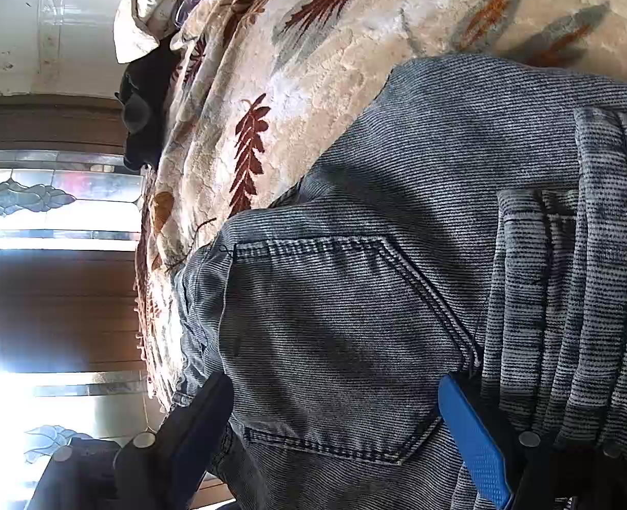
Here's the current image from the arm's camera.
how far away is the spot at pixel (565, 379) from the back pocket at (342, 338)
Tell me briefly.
~81 mm
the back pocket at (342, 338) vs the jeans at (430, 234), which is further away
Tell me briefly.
Looks like the back pocket.
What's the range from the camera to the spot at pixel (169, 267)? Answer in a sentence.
I'd say 362 mm.
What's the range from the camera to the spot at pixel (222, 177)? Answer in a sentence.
The spot at pixel (222, 177) sits about 271 mm away.
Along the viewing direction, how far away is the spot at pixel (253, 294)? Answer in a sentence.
It's 148 mm away.
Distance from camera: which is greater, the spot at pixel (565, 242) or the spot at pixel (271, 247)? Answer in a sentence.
The spot at pixel (271, 247) is further away.
